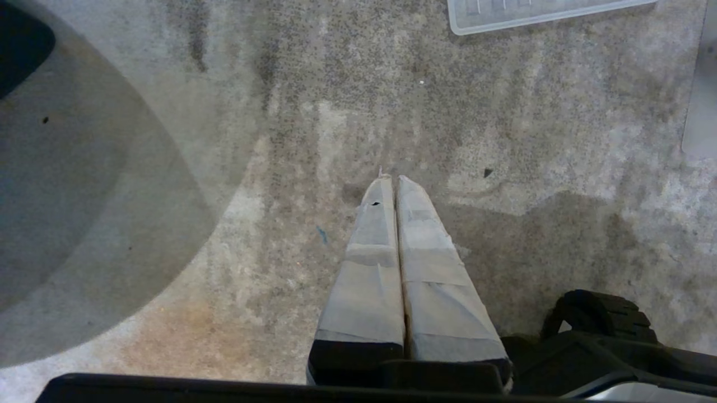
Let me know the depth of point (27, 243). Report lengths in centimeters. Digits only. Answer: 54.1
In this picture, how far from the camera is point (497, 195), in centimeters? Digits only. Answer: 52.1
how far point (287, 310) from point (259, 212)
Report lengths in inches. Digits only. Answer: 6.2
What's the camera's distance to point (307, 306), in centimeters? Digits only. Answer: 55.5
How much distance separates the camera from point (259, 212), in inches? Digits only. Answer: 20.7
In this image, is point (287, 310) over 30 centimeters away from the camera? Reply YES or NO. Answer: YES
